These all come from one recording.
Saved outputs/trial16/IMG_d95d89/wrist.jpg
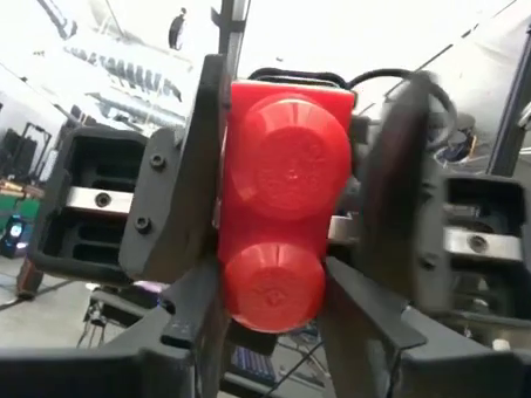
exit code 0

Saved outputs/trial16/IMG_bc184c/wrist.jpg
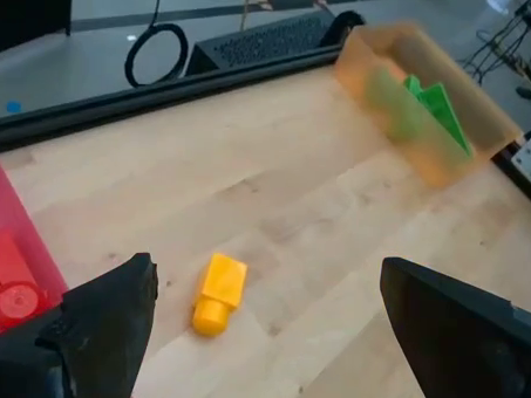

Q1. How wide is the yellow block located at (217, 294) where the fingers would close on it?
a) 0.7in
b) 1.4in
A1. b) 1.4in

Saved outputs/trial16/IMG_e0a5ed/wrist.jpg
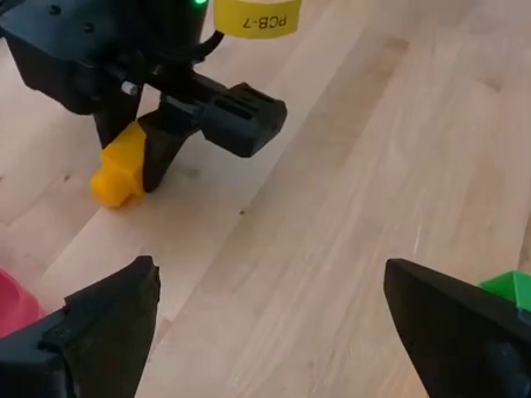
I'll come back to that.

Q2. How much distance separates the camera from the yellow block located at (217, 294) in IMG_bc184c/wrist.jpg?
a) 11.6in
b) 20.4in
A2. a) 11.6in

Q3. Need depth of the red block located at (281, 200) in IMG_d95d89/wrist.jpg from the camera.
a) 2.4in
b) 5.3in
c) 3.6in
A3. c) 3.6in

